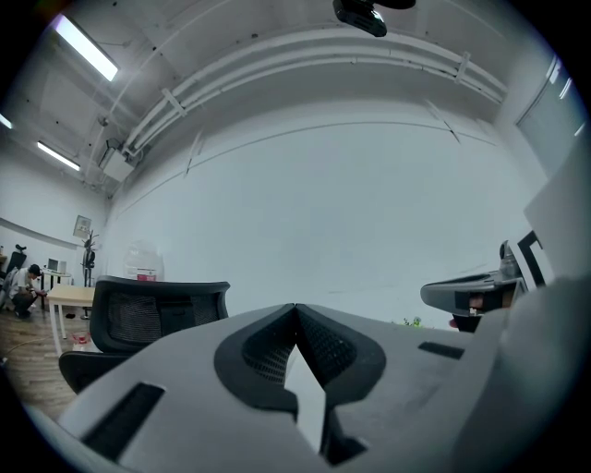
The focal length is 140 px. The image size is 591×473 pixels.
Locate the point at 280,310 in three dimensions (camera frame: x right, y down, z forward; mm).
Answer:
(-11, 56, 97)

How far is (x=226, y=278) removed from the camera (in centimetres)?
74.5

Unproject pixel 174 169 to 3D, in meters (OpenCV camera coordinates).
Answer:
(-1.439, -0.798, 1.266)

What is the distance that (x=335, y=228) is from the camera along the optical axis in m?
0.67

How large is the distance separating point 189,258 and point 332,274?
954mm

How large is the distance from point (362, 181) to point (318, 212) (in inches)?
12.34

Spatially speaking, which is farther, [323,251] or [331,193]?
[331,193]

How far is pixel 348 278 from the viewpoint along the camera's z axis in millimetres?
601

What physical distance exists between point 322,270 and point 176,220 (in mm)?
1246

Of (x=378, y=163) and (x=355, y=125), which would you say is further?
(x=355, y=125)

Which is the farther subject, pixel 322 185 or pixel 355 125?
pixel 355 125

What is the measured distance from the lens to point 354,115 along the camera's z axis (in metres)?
0.85

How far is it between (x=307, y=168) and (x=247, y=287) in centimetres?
77.7

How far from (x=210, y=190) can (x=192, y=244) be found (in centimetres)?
43.3

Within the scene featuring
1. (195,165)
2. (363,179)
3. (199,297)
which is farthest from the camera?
(195,165)

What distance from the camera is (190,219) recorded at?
94.8cm

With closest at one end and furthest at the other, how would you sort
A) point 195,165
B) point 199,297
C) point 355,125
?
point 199,297, point 355,125, point 195,165

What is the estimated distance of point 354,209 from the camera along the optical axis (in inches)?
26.59

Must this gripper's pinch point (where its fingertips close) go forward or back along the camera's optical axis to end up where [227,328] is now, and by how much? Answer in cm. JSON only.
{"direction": "back", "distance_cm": 4.1}

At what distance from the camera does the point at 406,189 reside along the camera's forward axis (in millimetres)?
630

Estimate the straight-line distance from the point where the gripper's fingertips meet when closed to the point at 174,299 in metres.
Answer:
0.24

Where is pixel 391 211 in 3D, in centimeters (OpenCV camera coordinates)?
(49.5, -12.9, 62.7)

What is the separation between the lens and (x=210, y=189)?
974mm

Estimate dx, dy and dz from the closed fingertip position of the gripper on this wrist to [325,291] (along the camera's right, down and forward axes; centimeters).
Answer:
(13.5, 20.2, 50.0)

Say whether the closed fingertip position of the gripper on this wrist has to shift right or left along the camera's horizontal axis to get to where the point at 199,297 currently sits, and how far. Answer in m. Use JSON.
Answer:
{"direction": "left", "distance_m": 0.204}

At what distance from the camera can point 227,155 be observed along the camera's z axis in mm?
1039

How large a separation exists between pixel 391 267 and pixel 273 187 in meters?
0.77
